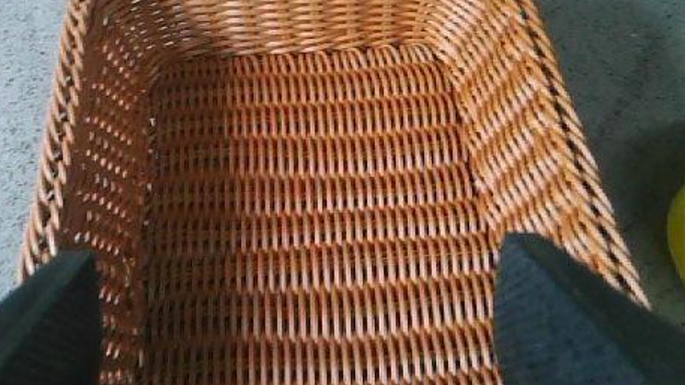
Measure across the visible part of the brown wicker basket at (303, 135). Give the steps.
Real size ≈ 24.2 cm
Edges: (32, 213), (610, 213)
Size in pixels = 610 - 32 = 578 px
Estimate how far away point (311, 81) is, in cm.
42.3
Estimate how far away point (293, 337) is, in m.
0.33
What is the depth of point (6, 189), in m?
0.39
